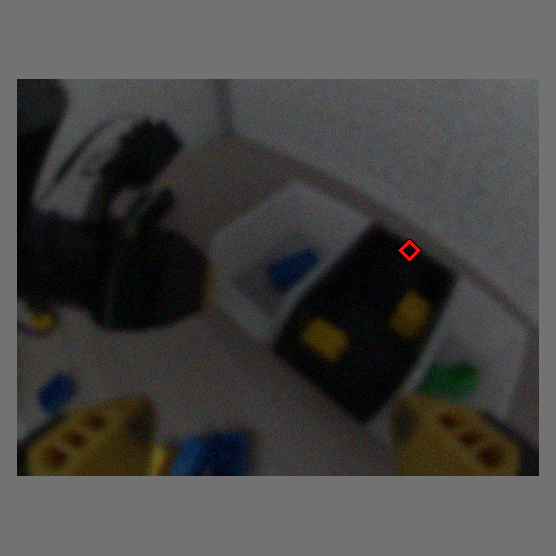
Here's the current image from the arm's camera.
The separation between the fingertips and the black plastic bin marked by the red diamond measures 0.25 m.
